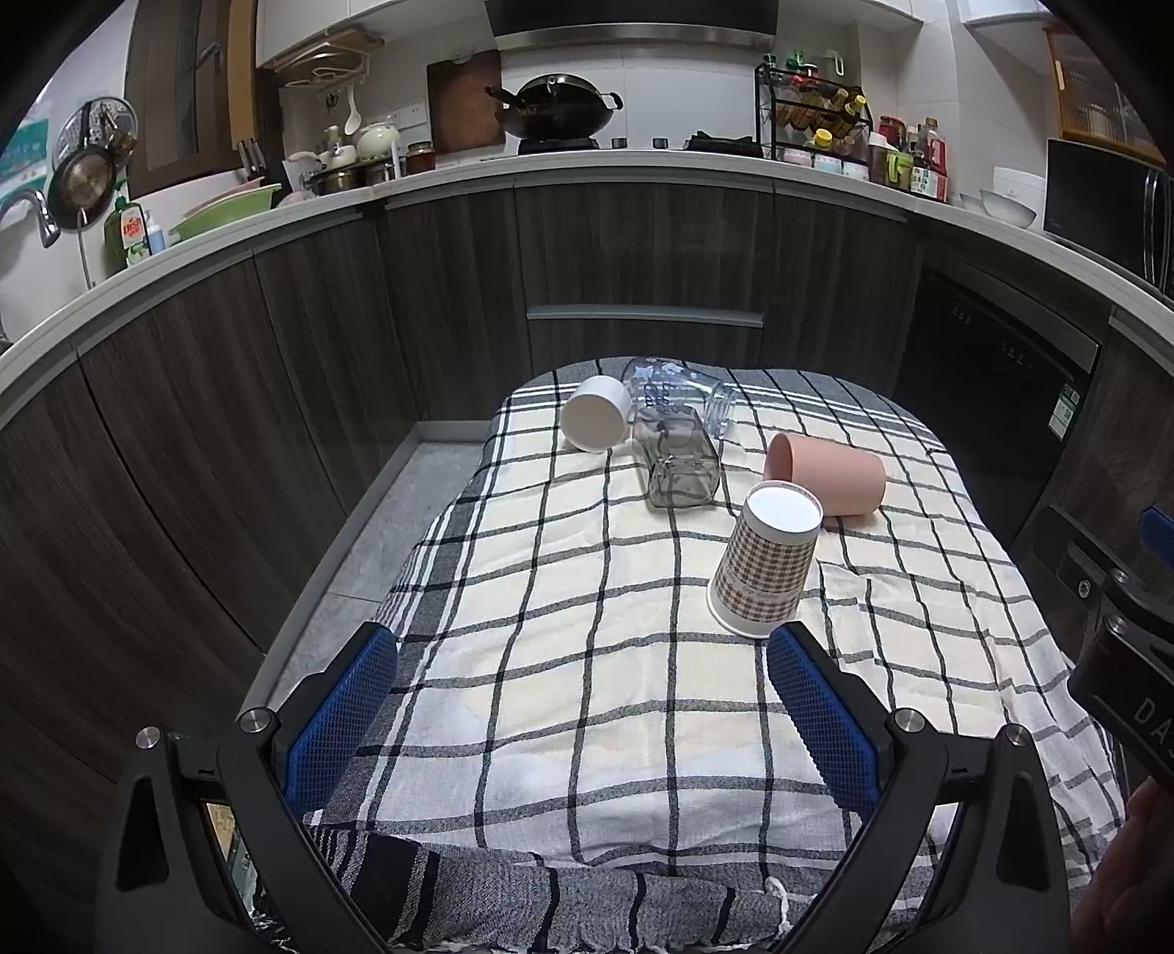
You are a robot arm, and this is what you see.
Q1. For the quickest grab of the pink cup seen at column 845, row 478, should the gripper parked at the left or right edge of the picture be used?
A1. right

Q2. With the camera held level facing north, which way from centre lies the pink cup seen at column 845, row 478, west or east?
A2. east

